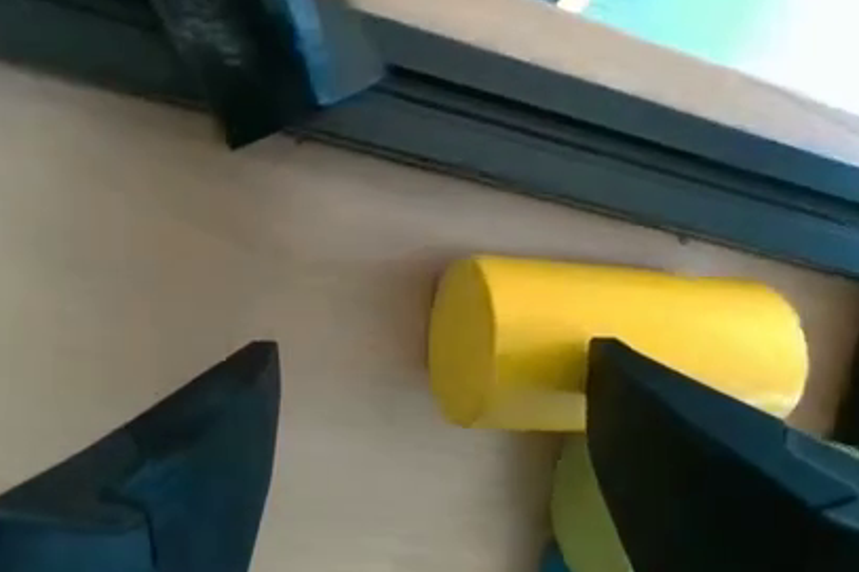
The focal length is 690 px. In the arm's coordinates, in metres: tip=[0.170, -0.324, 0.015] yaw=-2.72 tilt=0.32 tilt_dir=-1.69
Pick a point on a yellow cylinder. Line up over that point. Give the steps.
Yellow cylinder: at (594, 309)
Where the gripper would land: (390, 349)
Error right in the image ≈ 0.027 m
Error up in the image ≈ 0.011 m
Image right, in the arm's axes = (cos(yaw), sin(yaw)) = (cos(-2.72), sin(-2.72)) = (-0.912, -0.409)
Image up, in the arm's axes = (-sin(yaw), cos(yaw)) = (0.409, -0.912)
Move = error right * image right + error up * image up = 0.027 * (-0.912, -0.409) + 0.011 * (0.409, -0.912) = (-0.020, -0.021) m
Goal = tip + move = (0.170, -0.324) + (-0.020, -0.021) = (0.150, -0.345) m
Length of the move = sqrt((-0.020)^2 + (-0.021)^2) = 0.029 m
Lined up before the move (within 0.02 m)? 0.029 >= 0.02, so no
